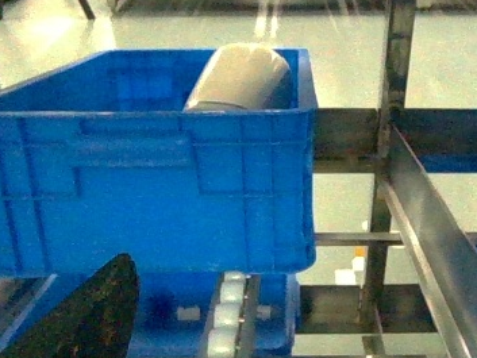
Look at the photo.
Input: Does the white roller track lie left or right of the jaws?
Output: left
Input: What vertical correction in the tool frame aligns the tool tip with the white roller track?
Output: down by 29.4 centimeters
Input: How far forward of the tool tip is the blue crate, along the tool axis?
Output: about 32.9 centimeters
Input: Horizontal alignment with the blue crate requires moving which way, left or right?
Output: left
